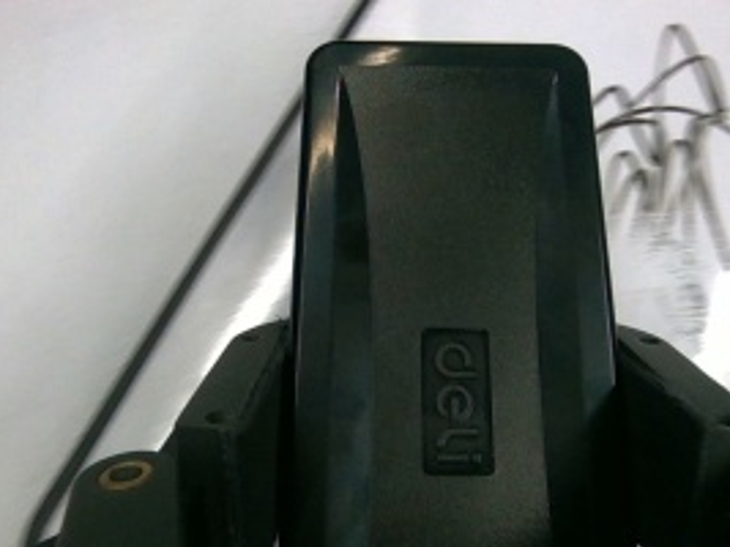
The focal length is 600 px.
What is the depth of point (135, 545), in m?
0.053
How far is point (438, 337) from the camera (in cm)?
8.0
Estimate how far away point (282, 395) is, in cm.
8.1
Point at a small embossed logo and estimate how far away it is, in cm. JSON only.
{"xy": [457, 381], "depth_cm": 7.8}
